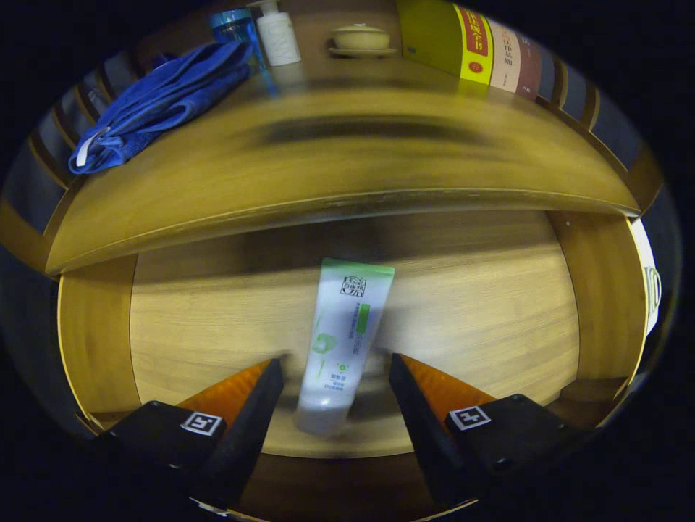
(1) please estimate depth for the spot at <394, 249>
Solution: 20.5 cm
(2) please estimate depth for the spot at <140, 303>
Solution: 18.9 cm
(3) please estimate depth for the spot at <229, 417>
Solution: 7.1 cm
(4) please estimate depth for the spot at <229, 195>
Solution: 9.0 cm
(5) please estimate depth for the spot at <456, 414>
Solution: 6.7 cm
